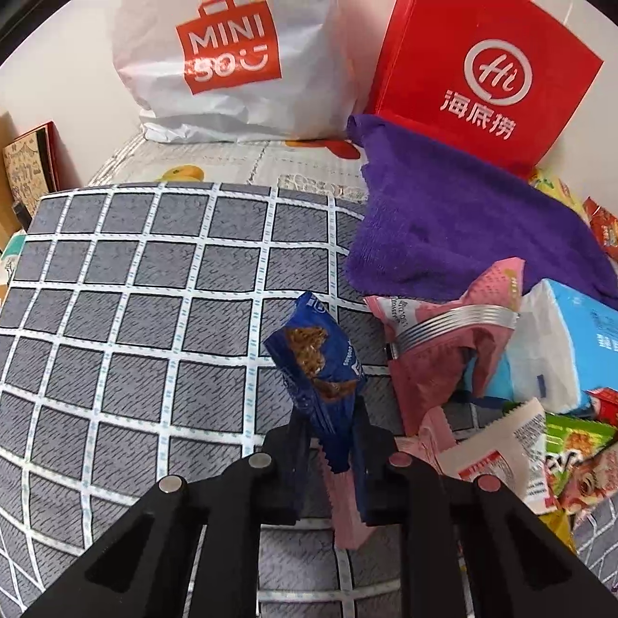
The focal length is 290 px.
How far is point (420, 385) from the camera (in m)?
0.138
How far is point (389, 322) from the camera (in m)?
0.153
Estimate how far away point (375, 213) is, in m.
0.152
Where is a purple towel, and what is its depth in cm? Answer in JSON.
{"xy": [444, 213], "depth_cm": 24.0}
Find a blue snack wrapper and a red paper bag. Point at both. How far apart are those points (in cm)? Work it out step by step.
Blue snack wrapper: pixel (314, 357), depth ≈ 10.2 cm
Red paper bag: pixel (487, 106), depth ≈ 21.9 cm
Gap across the image ≈ 32.2 cm
Depth gap = 21.9 − 10.2 = 11.7 cm
Distance = √(gap across the image² + depth gap²) = √(32.2² + 11.7²) = 34.3 cm
